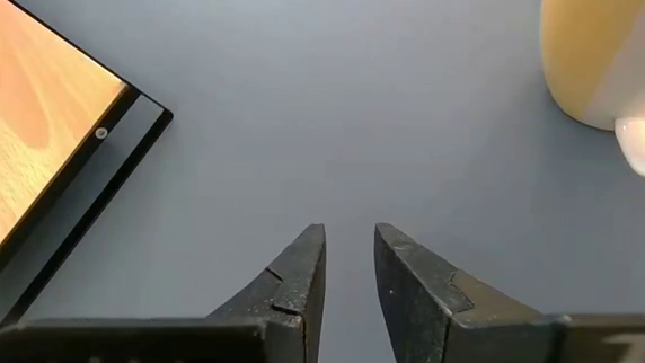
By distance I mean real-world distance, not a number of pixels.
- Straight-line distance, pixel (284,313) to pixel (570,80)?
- 16.1 cm.
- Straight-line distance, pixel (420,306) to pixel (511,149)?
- 15.6 cm.
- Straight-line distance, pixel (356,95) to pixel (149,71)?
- 19.5 cm.
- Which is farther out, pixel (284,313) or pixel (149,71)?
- Pixel (149,71).
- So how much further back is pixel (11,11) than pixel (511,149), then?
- 13.9 cm.
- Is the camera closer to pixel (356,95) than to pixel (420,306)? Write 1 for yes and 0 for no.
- 0
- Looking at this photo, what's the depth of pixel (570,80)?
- 15.5 cm.
